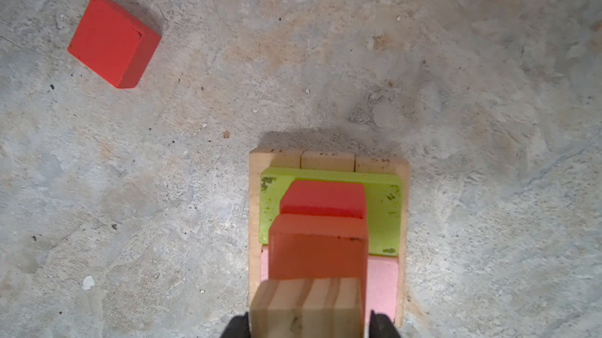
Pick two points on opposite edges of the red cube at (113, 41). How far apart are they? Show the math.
Real size ≈ 3.2 cm
Edge pixels: (92, 70), (132, 16)
Size in the image = √((132 − 92)² + (70 − 16)²) = 67 px
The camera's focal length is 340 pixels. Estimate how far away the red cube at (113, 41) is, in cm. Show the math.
Depth = focal length × real size / size in the image = 340 × 3.2 / 67 = 16.2 cm
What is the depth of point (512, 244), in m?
0.17
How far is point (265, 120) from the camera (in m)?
0.17
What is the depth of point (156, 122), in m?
0.18
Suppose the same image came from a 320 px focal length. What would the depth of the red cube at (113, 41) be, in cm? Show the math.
Depth = focal length × real size / size in the image = 320 × 3.2 / 67 = 15.3 cm
